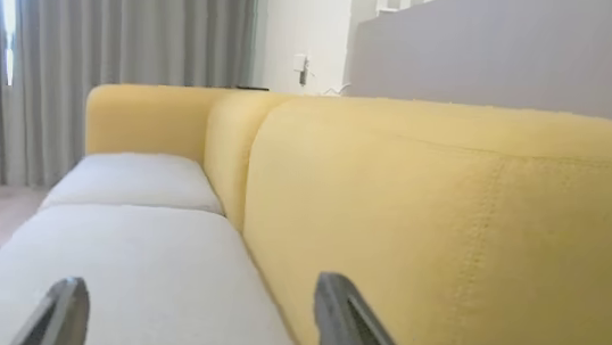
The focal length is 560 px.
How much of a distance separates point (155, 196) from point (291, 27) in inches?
47.45

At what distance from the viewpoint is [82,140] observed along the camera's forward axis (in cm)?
342.9

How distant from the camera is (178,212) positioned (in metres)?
1.443

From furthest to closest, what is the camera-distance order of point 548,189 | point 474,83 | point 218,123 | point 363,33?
point 218,123 → point 363,33 → point 474,83 → point 548,189

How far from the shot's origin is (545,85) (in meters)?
0.913

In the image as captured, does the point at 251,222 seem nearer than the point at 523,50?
No

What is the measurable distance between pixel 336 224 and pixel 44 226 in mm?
759

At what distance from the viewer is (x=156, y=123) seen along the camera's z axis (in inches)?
104.61

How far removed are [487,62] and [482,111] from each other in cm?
40.7

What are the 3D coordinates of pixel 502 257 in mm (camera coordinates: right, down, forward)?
(158, 72, 492)

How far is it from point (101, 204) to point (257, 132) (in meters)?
0.477

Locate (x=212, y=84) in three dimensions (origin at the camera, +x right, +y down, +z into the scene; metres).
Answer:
(-0.595, -0.552, 3.587)

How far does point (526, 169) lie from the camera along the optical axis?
511 millimetres

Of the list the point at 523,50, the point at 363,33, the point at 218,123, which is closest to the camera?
the point at 523,50

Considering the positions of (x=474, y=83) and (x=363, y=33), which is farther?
(x=363, y=33)

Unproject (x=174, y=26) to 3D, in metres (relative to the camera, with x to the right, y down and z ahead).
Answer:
(-0.807, -0.893, 3.486)

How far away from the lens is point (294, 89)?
7.939ft

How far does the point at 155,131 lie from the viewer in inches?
104.69

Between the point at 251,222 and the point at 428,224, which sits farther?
the point at 251,222

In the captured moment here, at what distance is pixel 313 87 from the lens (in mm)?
2129

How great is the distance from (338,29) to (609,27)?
3.718ft

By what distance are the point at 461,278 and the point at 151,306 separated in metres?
0.462

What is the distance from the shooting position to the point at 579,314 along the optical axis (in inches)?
19.65
